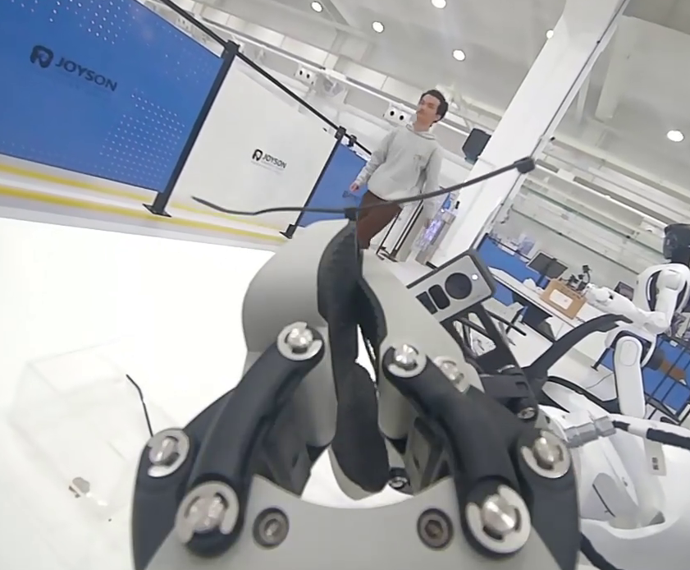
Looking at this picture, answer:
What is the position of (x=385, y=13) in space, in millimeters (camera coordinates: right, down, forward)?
(701, -4770, 6443)

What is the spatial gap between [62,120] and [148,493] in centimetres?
229.4

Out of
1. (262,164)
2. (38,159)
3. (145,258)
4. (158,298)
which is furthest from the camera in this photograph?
(262,164)

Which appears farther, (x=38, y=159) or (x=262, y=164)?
(x=262, y=164)

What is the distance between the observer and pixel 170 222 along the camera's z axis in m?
2.440

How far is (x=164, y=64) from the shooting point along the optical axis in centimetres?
195.6

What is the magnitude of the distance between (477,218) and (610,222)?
2.691 meters

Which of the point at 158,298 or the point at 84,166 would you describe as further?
the point at 84,166

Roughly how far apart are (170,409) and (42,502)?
0.377 ft

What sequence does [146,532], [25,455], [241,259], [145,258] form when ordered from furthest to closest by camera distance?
[241,259] → [145,258] → [25,455] → [146,532]

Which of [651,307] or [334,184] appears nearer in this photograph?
[651,307]

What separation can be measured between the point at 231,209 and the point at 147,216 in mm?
708

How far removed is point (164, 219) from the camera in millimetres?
2408

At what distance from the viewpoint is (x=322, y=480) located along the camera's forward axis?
34.4 cm

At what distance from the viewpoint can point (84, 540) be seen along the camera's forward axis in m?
0.210

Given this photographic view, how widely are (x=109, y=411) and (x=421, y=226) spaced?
5.325 metres

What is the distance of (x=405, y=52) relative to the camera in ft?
23.149

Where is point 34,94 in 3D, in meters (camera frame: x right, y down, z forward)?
(-1.372, -0.829, 1.623)

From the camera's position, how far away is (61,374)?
0.973ft

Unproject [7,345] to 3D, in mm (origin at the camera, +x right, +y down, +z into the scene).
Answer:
(-254, 46, 293)

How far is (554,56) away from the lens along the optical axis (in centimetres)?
486.7

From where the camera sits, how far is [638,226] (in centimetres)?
610.3

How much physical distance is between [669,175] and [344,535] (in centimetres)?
773.2
